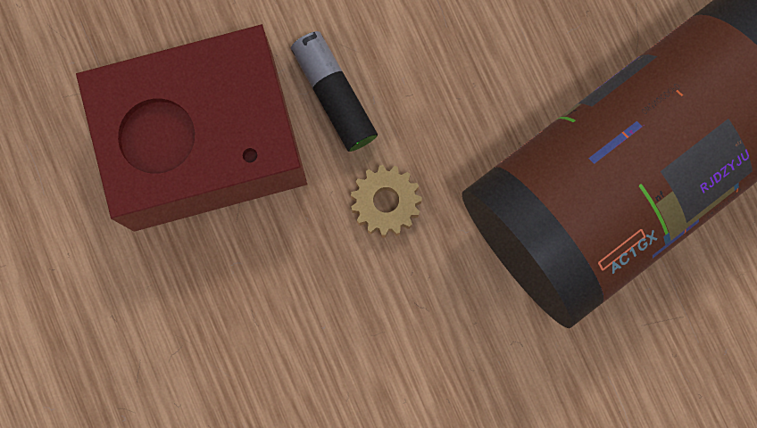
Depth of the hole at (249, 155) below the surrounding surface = 0.6 centimeters
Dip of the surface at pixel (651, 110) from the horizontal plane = 22°
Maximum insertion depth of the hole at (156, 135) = 0.5 centimeters
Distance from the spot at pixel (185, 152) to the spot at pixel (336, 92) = 6.7 centimeters
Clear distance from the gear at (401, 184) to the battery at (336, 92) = 1.1 centimeters
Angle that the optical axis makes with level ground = 82°
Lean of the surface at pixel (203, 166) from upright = 90°
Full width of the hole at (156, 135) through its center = 2.9 centimeters
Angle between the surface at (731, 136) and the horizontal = 22°
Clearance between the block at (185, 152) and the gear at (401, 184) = 1.9 centimeters
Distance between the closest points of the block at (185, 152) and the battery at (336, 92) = 0.8 centimeters
